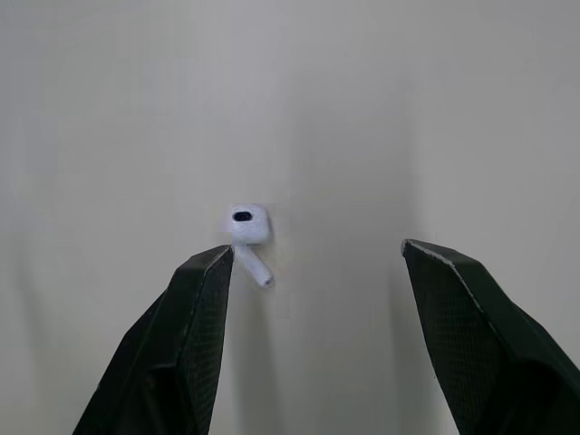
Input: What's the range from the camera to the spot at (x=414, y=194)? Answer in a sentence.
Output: The depth of the spot at (x=414, y=194) is 134 mm.
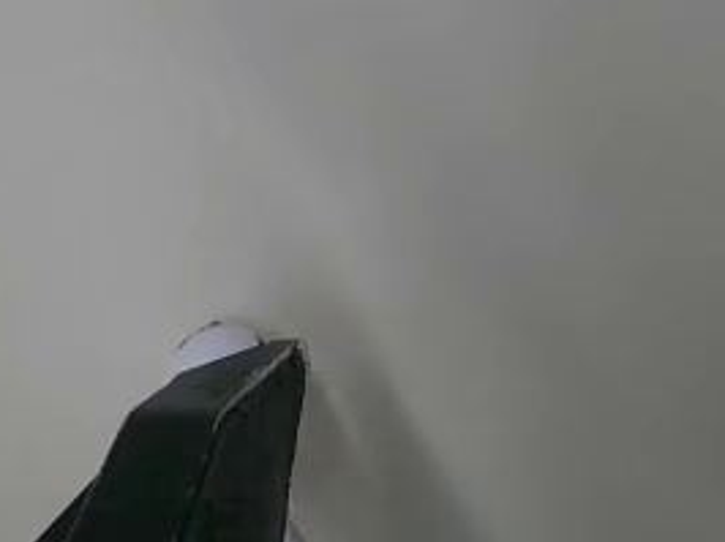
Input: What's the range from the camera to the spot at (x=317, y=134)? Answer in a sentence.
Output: The depth of the spot at (x=317, y=134) is 130 mm.
